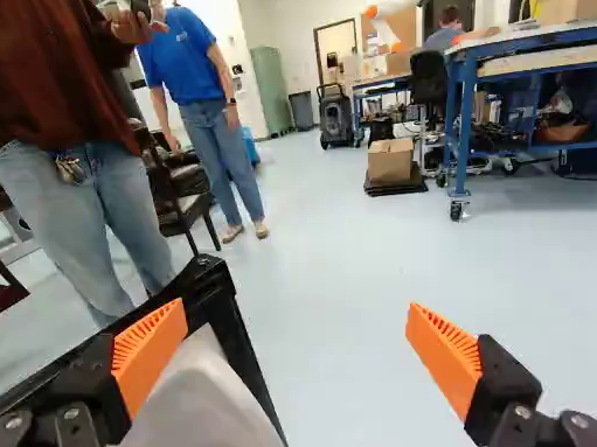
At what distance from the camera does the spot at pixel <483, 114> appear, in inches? 116.1
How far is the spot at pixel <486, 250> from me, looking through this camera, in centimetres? 148.2
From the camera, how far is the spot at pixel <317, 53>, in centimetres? 684.8
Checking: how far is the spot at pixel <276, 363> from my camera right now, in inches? 41.3
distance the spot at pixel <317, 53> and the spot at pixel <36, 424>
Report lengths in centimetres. 790.1
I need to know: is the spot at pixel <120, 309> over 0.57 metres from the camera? Yes
